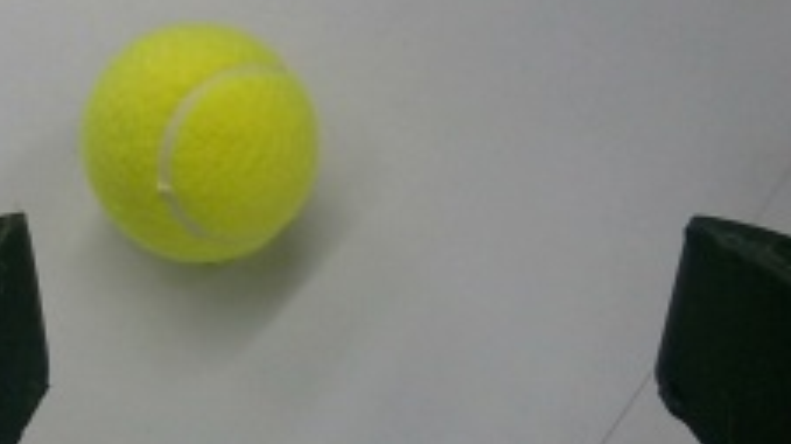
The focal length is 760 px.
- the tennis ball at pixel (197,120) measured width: 6cm
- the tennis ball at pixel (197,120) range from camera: 19cm
